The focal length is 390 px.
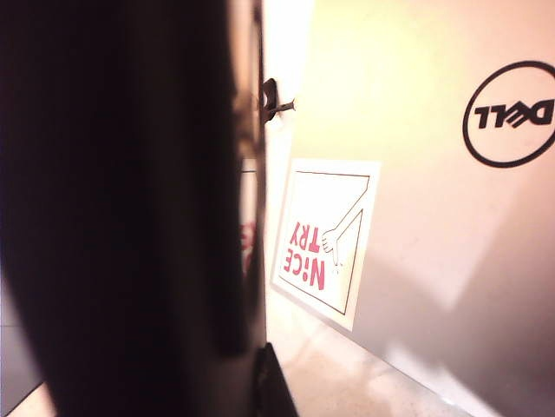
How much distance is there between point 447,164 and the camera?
169mm

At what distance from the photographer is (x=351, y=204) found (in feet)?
0.727

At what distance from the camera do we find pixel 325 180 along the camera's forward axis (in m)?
0.246

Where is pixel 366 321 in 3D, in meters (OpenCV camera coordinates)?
(0.043, 0.058, 0.200)

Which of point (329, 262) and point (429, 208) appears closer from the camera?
point (429, 208)

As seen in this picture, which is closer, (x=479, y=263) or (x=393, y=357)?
(x=479, y=263)

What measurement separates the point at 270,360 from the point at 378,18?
0.656ft

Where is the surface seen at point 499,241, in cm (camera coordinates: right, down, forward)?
(8.0, 1.3, 14.6)

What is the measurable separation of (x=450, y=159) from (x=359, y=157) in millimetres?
59

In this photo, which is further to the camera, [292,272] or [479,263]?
[292,272]

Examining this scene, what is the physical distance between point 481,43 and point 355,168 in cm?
8.6

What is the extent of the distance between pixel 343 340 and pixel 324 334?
0.063ft

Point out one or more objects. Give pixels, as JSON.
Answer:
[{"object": "phone", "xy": [130, 208]}]

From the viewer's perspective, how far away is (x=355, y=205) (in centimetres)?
21.8

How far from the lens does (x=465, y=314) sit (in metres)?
0.155

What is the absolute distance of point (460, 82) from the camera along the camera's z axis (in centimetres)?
16.9

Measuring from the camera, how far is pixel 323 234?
9.49 inches

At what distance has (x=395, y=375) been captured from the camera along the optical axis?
197 millimetres
